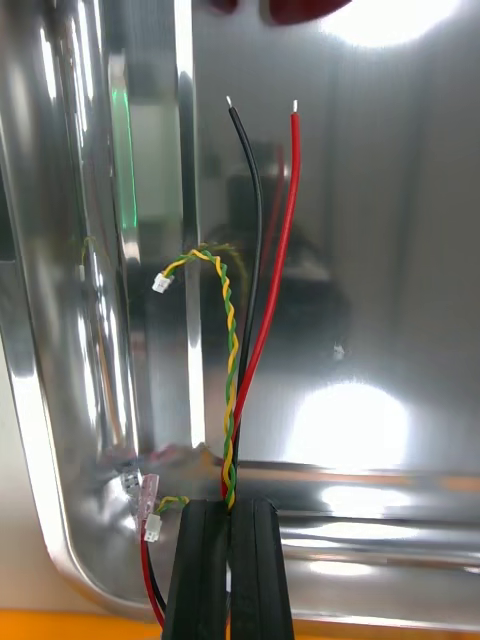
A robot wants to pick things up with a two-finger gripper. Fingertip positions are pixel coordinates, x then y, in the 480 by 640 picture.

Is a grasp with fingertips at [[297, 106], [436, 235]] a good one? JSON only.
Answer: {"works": false, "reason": "misses"}

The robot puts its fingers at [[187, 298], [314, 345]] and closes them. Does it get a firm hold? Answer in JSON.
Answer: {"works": true}

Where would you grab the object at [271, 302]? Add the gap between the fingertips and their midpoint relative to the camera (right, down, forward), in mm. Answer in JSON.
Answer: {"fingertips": [[191, 254], [329, 362]], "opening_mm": 60, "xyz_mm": [11, -3, 133]}

